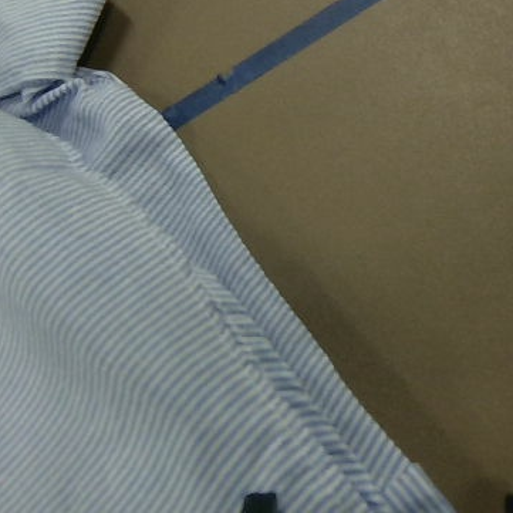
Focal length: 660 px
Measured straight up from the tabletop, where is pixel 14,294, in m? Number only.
0.022
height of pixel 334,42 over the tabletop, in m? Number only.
0.000
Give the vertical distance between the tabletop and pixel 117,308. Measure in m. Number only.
0.022
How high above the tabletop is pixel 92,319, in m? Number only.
0.022
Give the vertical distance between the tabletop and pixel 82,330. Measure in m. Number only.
0.021
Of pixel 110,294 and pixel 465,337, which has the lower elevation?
pixel 465,337
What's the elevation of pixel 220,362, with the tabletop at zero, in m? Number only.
0.015
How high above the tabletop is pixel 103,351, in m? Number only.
0.020
